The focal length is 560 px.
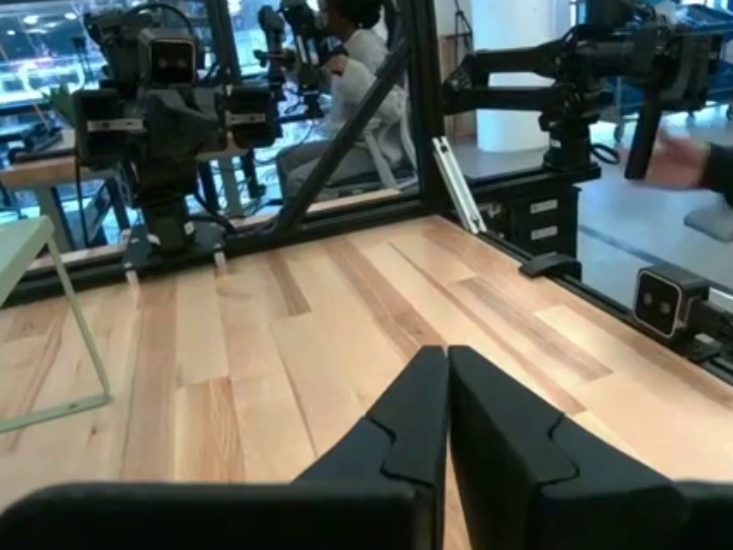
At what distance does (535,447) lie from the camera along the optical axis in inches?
2.56

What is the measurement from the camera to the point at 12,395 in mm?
513

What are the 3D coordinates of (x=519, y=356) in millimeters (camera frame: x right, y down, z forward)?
(127, 67, 454)

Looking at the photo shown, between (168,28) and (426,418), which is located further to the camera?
(168,28)

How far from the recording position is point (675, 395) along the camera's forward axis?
0.376 metres

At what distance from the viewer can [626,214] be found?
297.8 cm

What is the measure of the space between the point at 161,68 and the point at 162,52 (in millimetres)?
14

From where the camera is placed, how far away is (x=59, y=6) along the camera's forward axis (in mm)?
3489

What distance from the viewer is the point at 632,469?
5.9cm

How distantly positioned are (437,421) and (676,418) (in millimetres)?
352

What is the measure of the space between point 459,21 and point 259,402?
4924 millimetres

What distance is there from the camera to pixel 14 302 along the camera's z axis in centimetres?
72.6

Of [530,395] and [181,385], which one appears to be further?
[181,385]

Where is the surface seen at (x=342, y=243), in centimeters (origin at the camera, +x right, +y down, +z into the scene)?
(-3.1, -4.2, 77.0)

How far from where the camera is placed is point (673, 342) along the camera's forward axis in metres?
0.423

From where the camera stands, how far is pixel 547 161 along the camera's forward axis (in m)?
0.906

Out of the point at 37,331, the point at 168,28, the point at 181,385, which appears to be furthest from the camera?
the point at 37,331

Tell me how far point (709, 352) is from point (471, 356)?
15.36 inches

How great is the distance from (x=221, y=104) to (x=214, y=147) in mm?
46

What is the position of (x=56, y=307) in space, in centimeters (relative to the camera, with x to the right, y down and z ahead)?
(-37.9, 4.0, 70.3)

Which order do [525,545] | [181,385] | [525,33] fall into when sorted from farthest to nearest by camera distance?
[525,33]
[181,385]
[525,545]

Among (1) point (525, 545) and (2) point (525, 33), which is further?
(2) point (525, 33)

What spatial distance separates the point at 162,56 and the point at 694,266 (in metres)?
2.383
